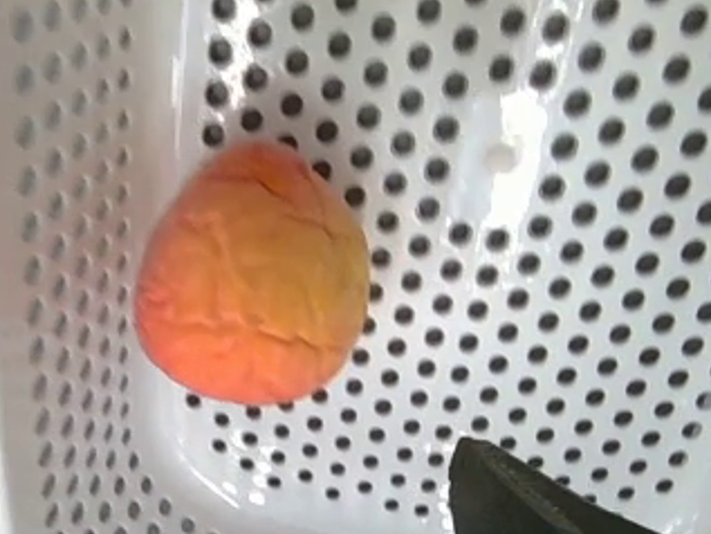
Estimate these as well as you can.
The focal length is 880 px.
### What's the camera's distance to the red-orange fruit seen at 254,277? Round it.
21 centimetres

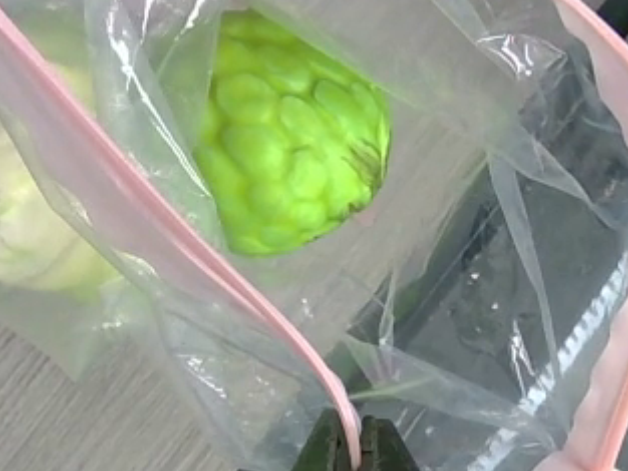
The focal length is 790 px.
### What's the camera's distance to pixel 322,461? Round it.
11 centimetres

